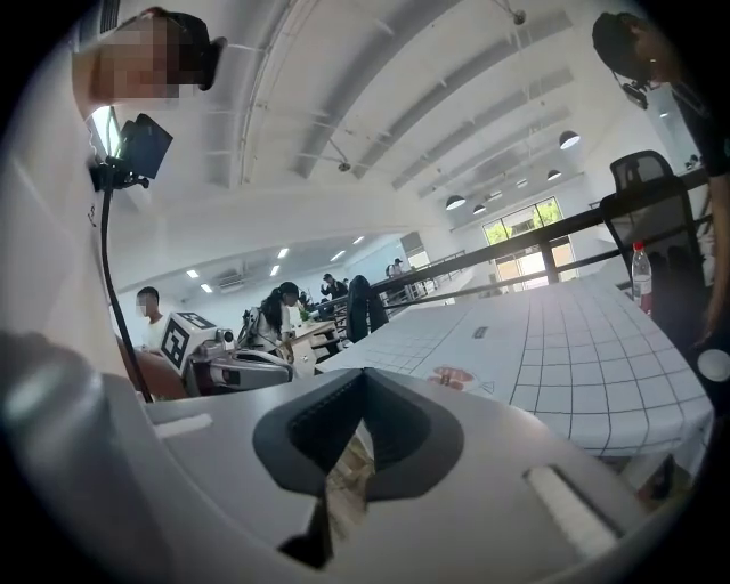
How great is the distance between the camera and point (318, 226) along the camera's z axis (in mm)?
3288

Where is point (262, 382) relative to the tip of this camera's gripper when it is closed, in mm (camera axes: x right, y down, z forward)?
(-119, 65, 71)

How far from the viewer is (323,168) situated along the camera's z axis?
298.8 cm

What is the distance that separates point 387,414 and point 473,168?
5820 millimetres

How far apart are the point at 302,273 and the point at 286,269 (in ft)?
1.628

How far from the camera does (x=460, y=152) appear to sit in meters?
3.358

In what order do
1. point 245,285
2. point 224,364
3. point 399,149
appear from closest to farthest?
point 224,364
point 399,149
point 245,285

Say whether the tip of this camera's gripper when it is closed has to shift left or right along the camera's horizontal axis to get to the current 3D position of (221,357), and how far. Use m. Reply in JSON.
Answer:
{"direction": "left", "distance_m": 0.186}

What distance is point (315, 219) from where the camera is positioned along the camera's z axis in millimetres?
3247

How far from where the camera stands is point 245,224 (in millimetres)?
2495

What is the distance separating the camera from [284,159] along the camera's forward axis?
2.436m

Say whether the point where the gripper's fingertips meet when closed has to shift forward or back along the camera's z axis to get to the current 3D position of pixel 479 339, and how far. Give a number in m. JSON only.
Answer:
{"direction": "forward", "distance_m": 0.405}

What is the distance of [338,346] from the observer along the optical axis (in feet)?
5.176

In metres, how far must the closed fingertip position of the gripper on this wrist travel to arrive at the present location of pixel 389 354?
0.639

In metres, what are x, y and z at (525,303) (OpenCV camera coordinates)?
(0.676, 0.073, 0.575)

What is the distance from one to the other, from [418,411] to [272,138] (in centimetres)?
323.5

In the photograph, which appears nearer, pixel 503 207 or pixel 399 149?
pixel 399 149

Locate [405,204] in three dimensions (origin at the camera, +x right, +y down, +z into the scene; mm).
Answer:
(1155, -2382, 4659)

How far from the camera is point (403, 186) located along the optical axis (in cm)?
438.4

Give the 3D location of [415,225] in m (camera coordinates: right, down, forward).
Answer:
(1.458, -1.793, 4.756)

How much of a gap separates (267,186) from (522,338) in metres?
3.744

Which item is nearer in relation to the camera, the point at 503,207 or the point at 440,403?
the point at 440,403

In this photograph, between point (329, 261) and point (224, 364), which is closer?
point (224, 364)

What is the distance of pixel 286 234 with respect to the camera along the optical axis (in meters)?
2.924

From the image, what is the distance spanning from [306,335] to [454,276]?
5.181 meters

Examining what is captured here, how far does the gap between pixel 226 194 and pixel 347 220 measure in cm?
240.6

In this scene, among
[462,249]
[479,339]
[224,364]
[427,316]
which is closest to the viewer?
[224,364]
